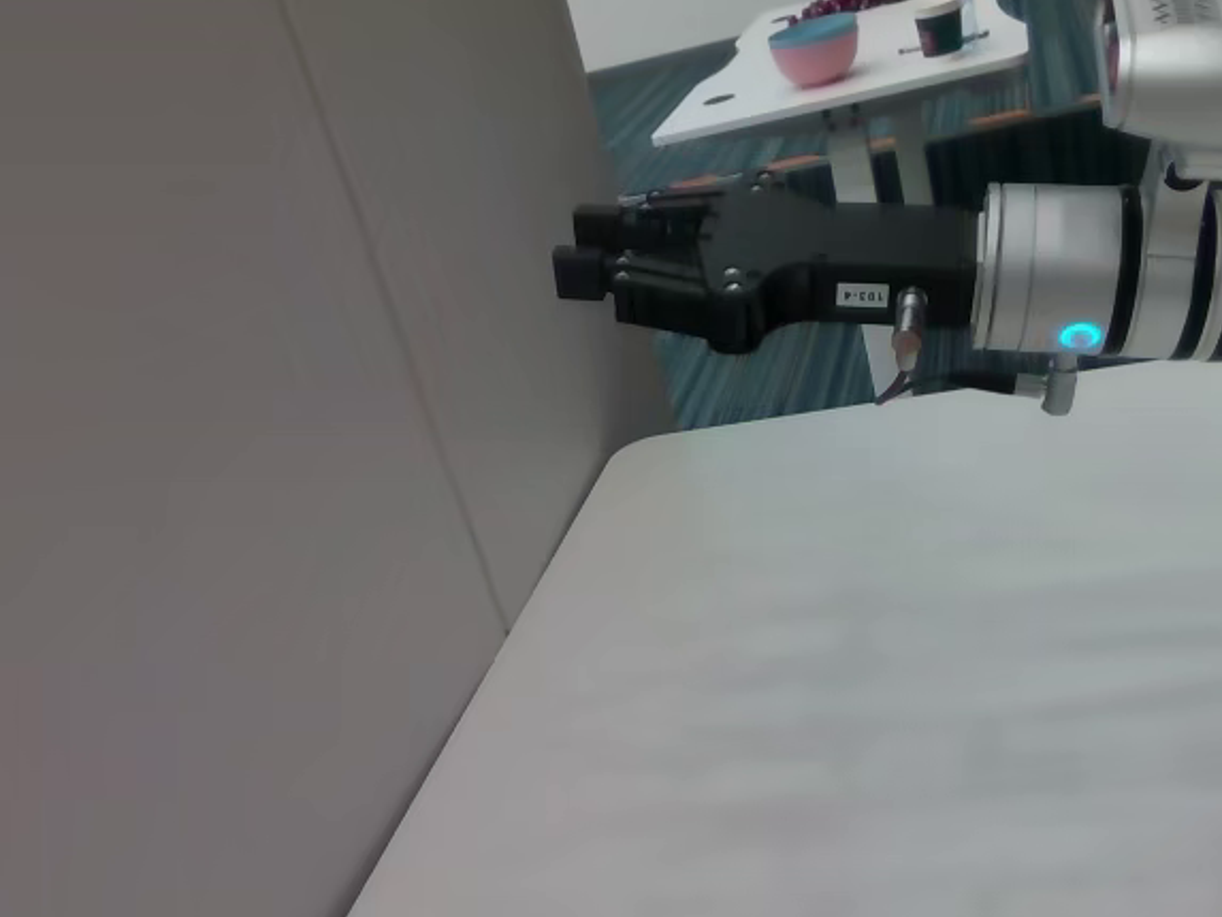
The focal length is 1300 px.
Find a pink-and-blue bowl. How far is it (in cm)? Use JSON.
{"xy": [811, 52], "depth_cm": 180.2}
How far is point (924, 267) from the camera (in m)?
0.407
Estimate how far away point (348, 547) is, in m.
0.540
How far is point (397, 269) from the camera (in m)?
0.604
